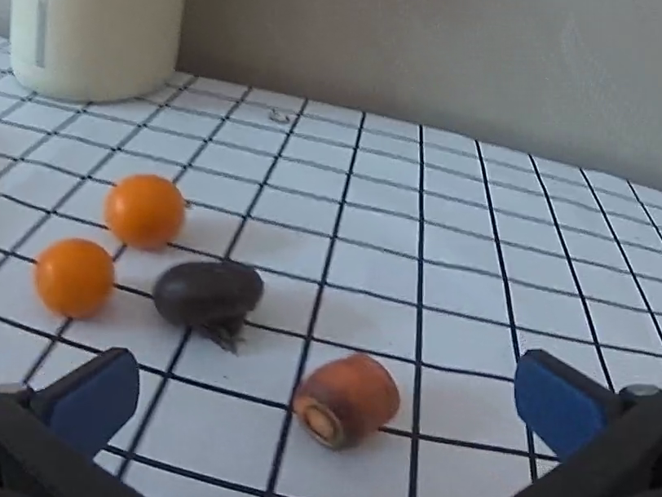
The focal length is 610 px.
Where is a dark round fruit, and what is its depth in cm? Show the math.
Position in the image: (208, 291)
Edge pixels: (163, 272), (249, 314)
Apparent size = sqrt((249 - 163)^2 + (314 - 272)^2) = 96 px
True size: about 3.8 cm
Distance = focal length * true size / apparent size = 610 * 3.8 / 96 = 24.1 cm
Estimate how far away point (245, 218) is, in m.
0.325
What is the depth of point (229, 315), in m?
0.233
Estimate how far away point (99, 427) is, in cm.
10.4
